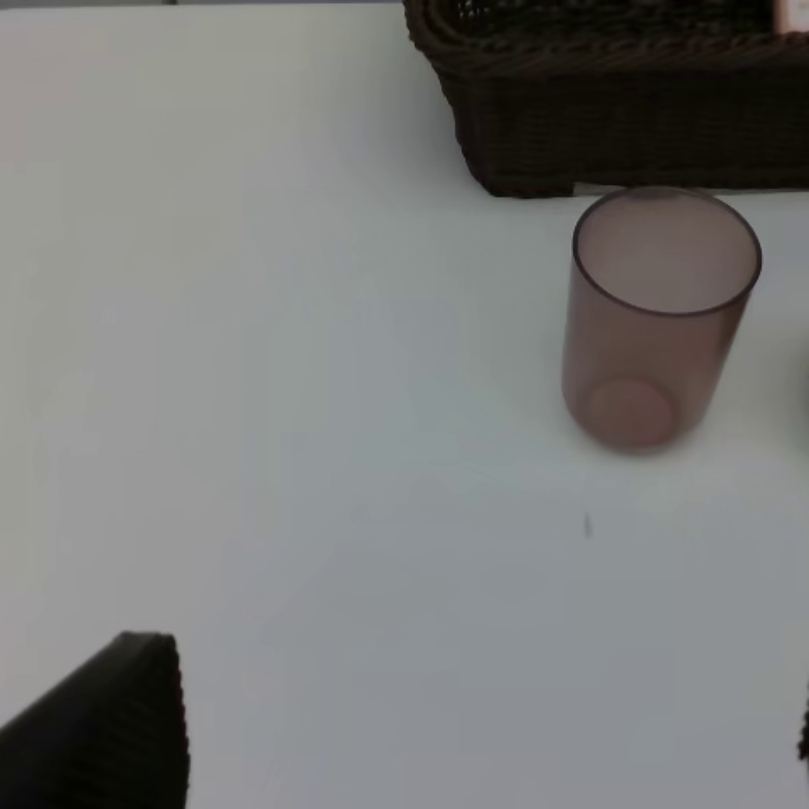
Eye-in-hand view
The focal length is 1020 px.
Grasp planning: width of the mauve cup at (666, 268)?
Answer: 2.4 inches.
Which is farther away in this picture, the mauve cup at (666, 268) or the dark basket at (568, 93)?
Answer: The dark basket.
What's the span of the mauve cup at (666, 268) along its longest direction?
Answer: 4.2 inches.
